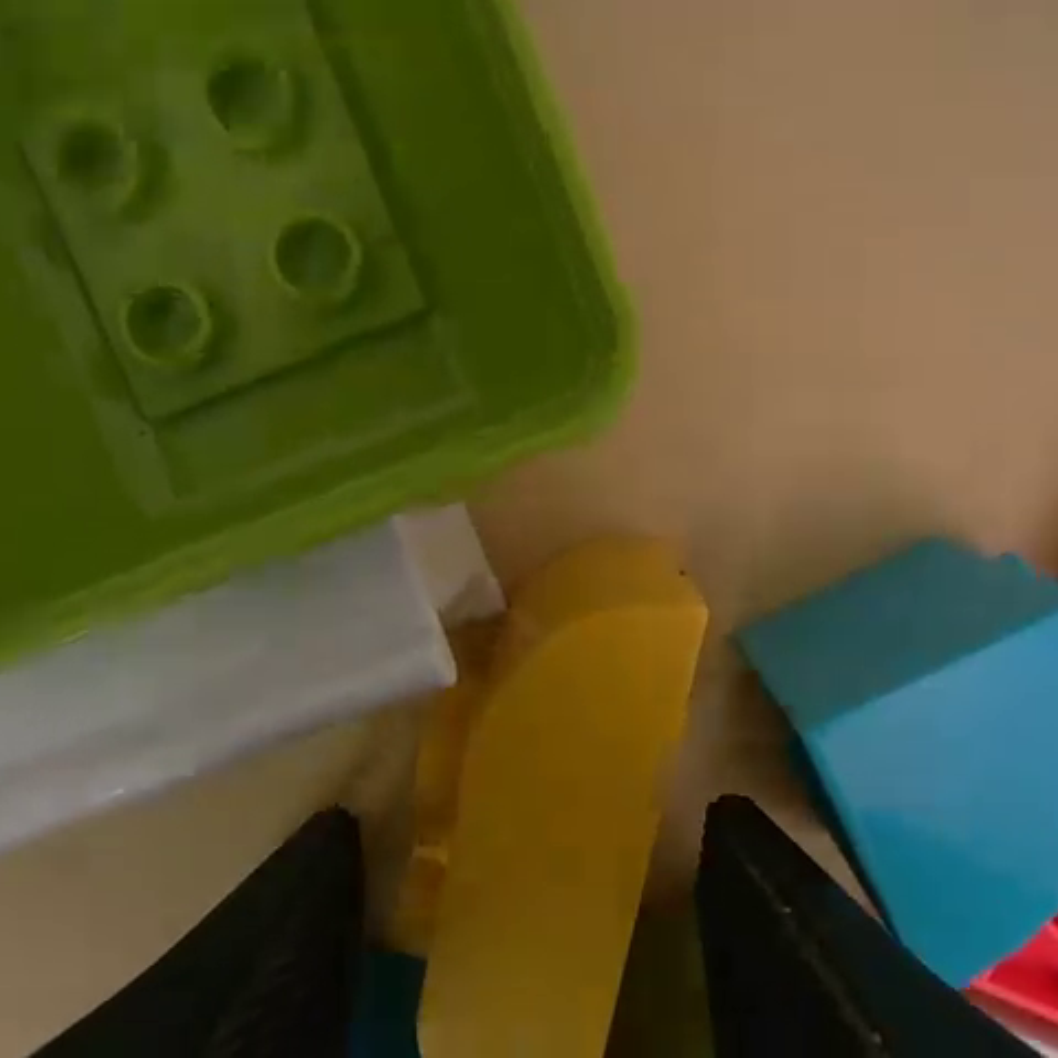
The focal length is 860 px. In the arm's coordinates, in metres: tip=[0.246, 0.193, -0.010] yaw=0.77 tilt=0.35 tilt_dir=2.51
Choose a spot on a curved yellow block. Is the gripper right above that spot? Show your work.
Curved yellow block: at (567, 772)
Where the gripper would land: (534, 849)
Offset right in the image ≈ 0.004 m
Offset up in the image ≈ 0.013 m
Image right, in the arm's axes = (cos(yaw), sin(yaw)) = (cos(0.77), sin(0.77)) = (0.718, 0.696)
Image up, in the arm's axes = (-sin(yaw), cos(yaw)) = (-0.696, 0.718)
Move = offset right × image right + offset up × image up = 0.004 × (0.718, 0.696) + 0.013 × (-0.696, 0.718) = (-0.006, 0.012) m
Target = tip + move = (0.246, 0.193) + (-0.006, 0.012) = (0.240, 0.205) m
Distance to move = √((-0.006)² + 0.012²) = 0.013 m
Lined up (within 0.02 m)? 0.013 < 0.02, so yes
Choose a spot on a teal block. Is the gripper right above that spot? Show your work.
Teal block: at (964, 739)
Where the gripper would land: (534, 849)
Offset right in the image ≈ 0.041 m
Offset up in the image ≈ 0.017 m
Image right, in the arm's axes = (cos(yaw), sin(yaw)) = (cos(0.77), sin(0.77)) = (0.718, 0.696)
Image up, in the arm's axes = (-sin(yaw), cos(yaw)) = (-0.696, 0.718)
Move = offset right × image right + offset up × image up = 0.041 × (0.718, 0.696) + 0.017 × (-0.696, 0.718) = (0.018, 0.041) m
Target = tip + move = (0.246, 0.193) + (0.018, 0.041) = (0.264, 0.234) m
Distance to move = √(0.018² + 0.041²) = 0.045 m
Lined up (within 0.02 m)? 0.045 ≥ 0.02, so no
